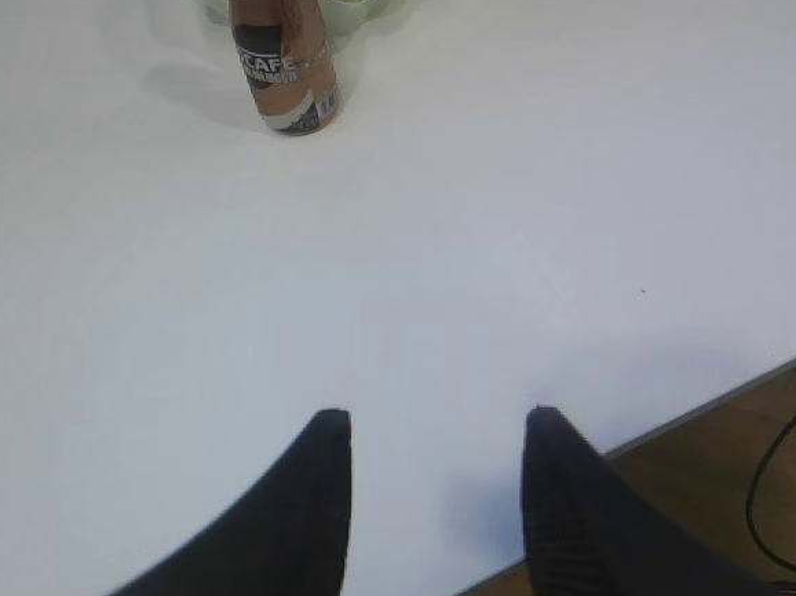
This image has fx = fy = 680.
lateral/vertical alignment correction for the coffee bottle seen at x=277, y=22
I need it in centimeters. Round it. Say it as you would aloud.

left: nine centimetres / up: seven centimetres

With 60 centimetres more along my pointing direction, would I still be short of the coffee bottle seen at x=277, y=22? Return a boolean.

false

